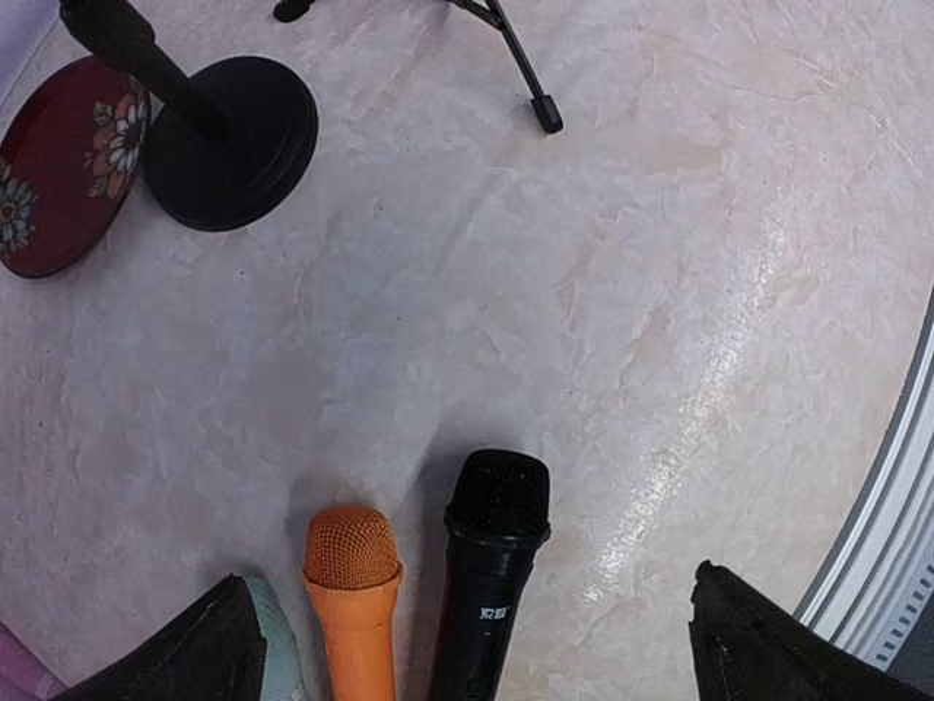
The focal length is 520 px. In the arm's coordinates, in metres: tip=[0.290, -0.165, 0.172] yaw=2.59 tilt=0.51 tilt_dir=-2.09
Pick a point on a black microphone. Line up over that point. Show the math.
Black microphone: pixel (498, 510)
Spot straight below the gripper: (479, 483)
Offset right in the picture ~ 0.008 m
Offset up in the picture ~ -0.011 m
Picture right, in the arm's axes = (cos(yaw), sin(yaw)) = (cos(2.59), sin(2.59)) = (-0.852, 0.524)
Picture up, in the arm's axes = (-sin(yaw), cos(yaw)) = (-0.524, -0.852)
Move = offset right * picture right + offset up * picture up = 0.008 * (-0.852, 0.524) + (-0.011) * (-0.524, -0.852) = (-0.001, 0.014) m
New position = tip + move = (0.290, -0.165) + (-0.001, 0.014) = (0.289, -0.151) m
Distance to move = sqrt((-0.001)**2 + 0.014**2) = 0.014 m
Lined up before moving (within 0.02 m)? 0.014 < 0.02, so yes
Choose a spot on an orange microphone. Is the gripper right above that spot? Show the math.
Orange microphone: pixel (352, 570)
Spot straight below the gripper: (479, 483)
Offset right in the picture ~ -0.058 m
Offset up in the picture ~ -0.040 m
Picture right, in the arm's axes = (cos(yaw), sin(yaw)) = (cos(2.59), sin(2.59)) = (-0.852, 0.524)
Picture up, in the arm's axes = (-sin(yaw), cos(yaw)) = (-0.524, -0.852)
Move = offset right * picture right + offset up * picture up = -0.058 * (-0.852, 0.524) + (-0.040) * (-0.524, -0.852) = (0.070, 0.004) m
New position = tip + move = (0.290, -0.165) + (0.070, 0.004) = (0.360, -0.161) m
Distance to move = sqrt(0.070**2 + 0.004**2) = 0.070 m
Lined up (within 0.02 m)? 0.070 >= 0.02, so no
